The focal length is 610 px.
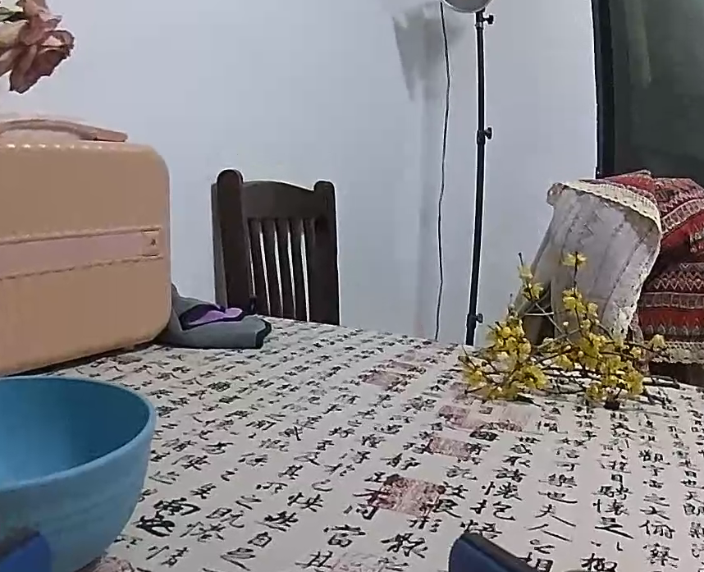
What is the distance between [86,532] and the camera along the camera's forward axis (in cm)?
21.7

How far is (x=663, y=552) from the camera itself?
308mm

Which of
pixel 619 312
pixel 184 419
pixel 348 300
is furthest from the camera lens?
pixel 348 300

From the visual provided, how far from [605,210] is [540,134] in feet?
2.83

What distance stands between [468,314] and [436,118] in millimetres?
683

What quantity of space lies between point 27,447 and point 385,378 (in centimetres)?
40.1

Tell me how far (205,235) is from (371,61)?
0.92 metres

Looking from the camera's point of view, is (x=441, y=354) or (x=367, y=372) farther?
(x=441, y=354)

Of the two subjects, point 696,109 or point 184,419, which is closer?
point 184,419

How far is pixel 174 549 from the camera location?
11.19 inches

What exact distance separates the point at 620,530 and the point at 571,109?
1906 mm

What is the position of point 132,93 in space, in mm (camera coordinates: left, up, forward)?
(330, 314, 890)

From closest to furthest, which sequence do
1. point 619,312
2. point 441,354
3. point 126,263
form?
point 126,263 → point 441,354 → point 619,312

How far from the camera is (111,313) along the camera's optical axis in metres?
0.64

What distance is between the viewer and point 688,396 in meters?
0.67

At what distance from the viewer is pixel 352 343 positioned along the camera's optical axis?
0.81 m

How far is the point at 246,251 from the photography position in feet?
3.63

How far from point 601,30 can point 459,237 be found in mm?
979

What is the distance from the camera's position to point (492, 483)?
0.40 m

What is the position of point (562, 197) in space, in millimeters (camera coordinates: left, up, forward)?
(-488, 216, 1352)

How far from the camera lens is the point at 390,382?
0.64m

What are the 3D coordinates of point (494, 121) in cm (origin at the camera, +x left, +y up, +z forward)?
(-48.7, 56.2, 197.8)
